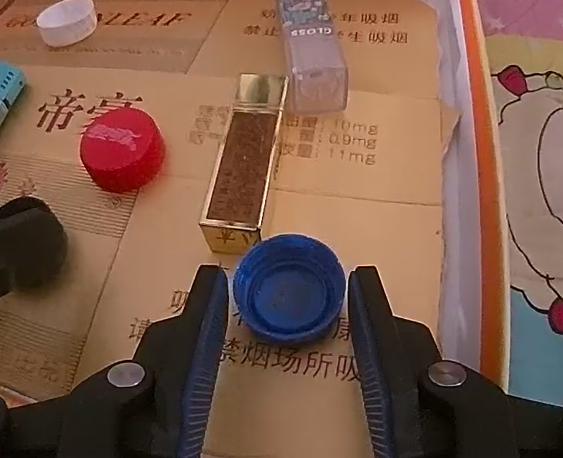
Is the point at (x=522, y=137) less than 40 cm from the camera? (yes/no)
Yes
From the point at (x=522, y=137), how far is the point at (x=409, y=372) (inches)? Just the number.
4.9
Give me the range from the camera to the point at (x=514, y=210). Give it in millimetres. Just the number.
156
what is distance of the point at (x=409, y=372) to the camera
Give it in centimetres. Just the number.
8.7
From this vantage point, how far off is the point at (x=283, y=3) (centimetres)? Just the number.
18.6
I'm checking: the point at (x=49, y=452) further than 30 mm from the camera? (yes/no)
Yes
